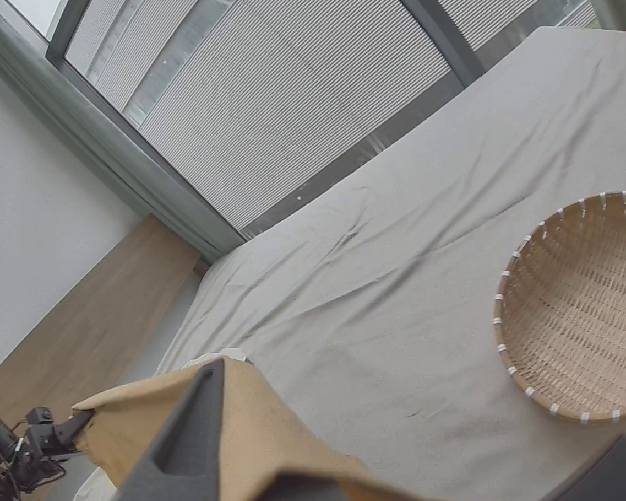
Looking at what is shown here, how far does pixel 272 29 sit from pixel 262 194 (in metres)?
0.793

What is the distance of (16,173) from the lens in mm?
852

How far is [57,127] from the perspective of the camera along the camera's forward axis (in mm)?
1071

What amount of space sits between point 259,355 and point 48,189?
1.318 m

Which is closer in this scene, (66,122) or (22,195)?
(22,195)

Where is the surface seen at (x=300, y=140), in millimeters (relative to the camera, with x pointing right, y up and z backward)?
(-44, 510, -1285)

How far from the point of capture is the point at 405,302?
22.09 inches

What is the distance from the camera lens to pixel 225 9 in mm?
945

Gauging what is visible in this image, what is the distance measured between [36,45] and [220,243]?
5.466 feet

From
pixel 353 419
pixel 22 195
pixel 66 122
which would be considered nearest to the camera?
pixel 353 419

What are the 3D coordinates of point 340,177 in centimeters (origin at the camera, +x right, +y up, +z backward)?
(13.8, 34.0, -135.8)

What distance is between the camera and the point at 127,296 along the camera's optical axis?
3.617ft

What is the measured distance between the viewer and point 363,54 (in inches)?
41.73

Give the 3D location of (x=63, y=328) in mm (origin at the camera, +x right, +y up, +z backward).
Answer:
(-924, -338, -810)

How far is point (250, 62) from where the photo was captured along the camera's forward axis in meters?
1.089

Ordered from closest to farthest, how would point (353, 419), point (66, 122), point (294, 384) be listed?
point (353, 419) → point (294, 384) → point (66, 122)

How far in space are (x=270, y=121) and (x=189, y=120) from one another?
1.413ft

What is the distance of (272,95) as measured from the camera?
1.175m

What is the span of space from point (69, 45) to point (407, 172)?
6.183 feet

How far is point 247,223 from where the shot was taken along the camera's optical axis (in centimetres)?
156.0

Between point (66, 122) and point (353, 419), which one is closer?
point (353, 419)

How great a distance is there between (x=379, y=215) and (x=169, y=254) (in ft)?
3.674
